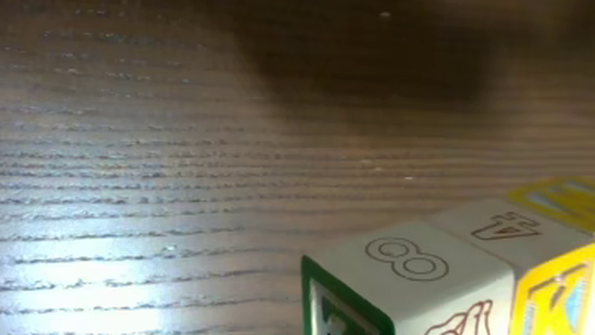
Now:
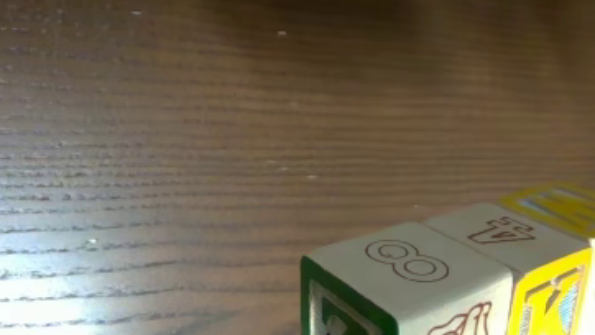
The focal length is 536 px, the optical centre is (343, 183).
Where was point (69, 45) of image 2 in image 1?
[150, 29]
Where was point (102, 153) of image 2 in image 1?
[183, 152]
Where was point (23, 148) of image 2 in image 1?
[99, 146]
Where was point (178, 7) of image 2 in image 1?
out of view
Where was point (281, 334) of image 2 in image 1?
out of view
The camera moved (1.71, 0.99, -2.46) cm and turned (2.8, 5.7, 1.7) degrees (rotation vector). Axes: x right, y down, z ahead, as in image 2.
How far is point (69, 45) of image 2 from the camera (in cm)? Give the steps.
In image 1: (150, 29)
Lens distortion: small
Corrected for the turn = (150, 29) rotated by (-2.8, -5.7, -1.7) degrees = (86, 58)
Disparity in x = 86 - 69 = 17 px
Pixels from centre = 86 - 343 = -257 px
Depth = (focal length * move right - pixels from centre * move ahead) / disparity = (536 * 1.71 - (-257) * (-2.46)) / 17 = (916.56 - 632.22) / 17 = 284.34 / 17 = 16.7 cm
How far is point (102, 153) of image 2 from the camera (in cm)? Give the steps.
In image 1: (183, 152)
Lens distortion: small
Corrected for the turn = (183, 152) rotated by (-2.8, -5.7, -1.7) degrees = (123, 183)
Disparity in y = 183 - 153 = 30 px
Pixels from centre = 183 - 183 = 0 px
Depth = (focal length * move down - pixels from centre * move ahead) / disparity = (536 * 0.99 - 0 * (-2.46)) / 30 = (530.64 - 0) / 30 = 530.64 / 30 = 17.7 cm
